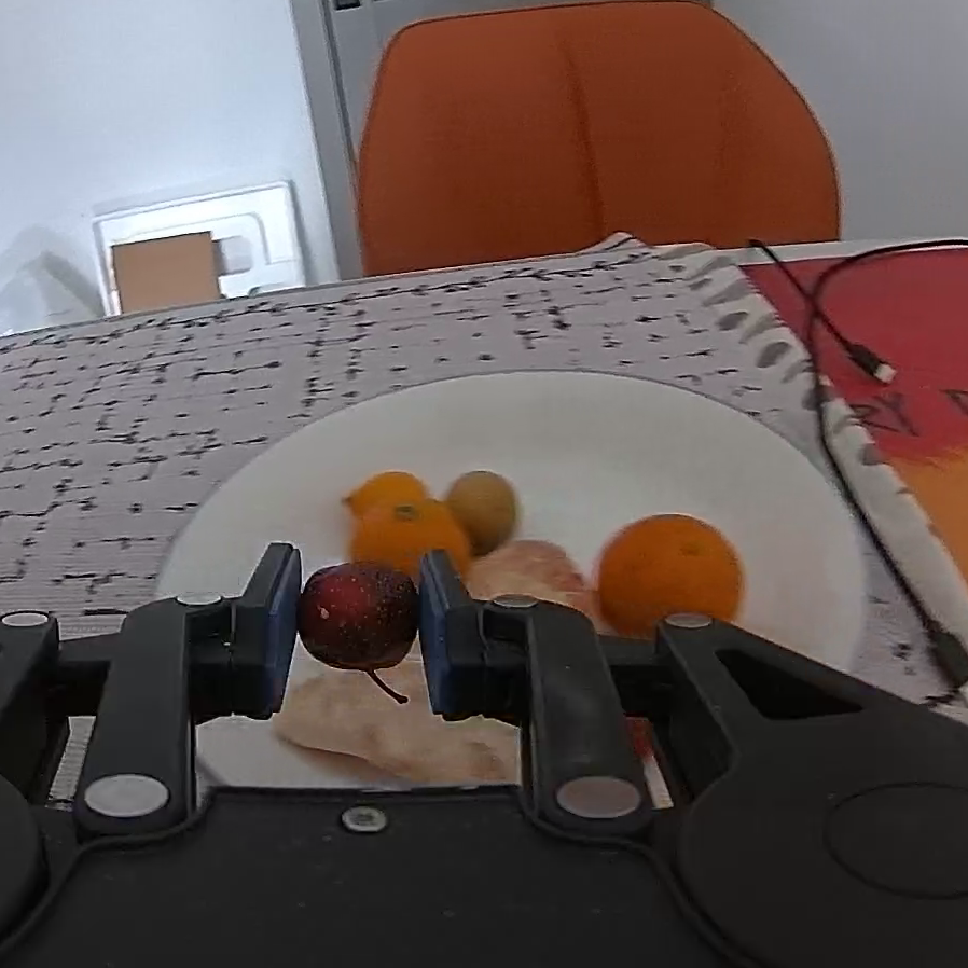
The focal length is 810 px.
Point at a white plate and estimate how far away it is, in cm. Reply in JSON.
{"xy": [788, 479], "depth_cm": 22.6}
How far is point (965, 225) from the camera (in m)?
0.81
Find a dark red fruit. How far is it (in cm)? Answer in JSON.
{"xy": [356, 613], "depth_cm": 11.5}
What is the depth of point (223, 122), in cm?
166.5
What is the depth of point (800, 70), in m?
1.18
